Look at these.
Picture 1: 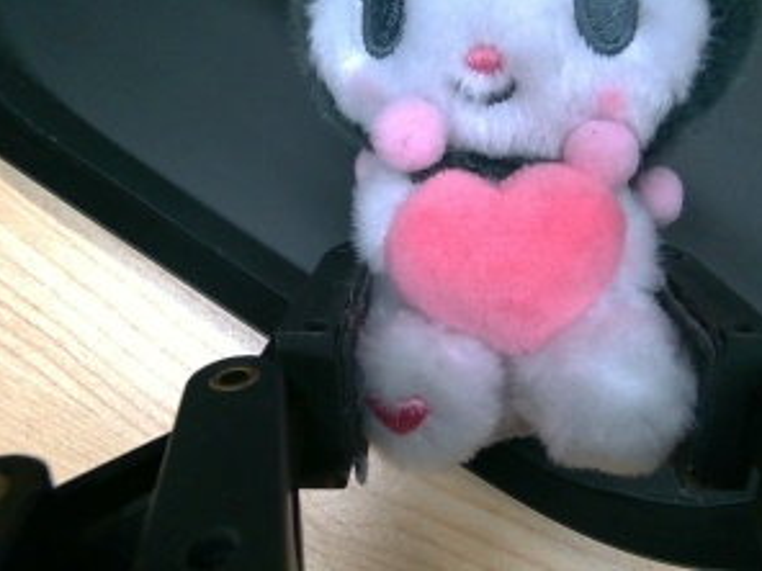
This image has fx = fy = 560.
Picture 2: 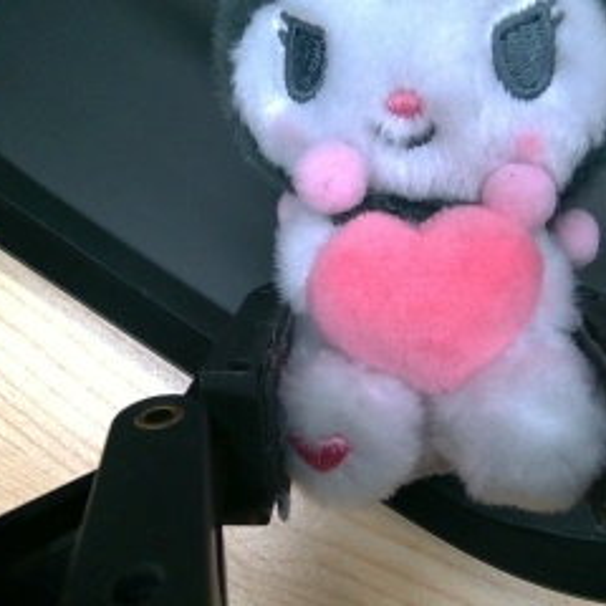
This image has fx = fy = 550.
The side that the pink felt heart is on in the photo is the right.
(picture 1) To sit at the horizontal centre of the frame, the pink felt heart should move left.
